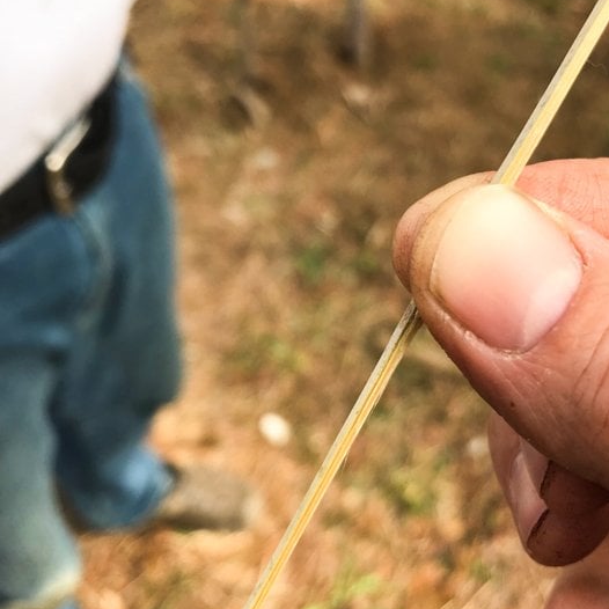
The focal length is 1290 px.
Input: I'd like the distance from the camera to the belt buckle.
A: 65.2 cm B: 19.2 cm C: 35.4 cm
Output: A: 65.2 cm
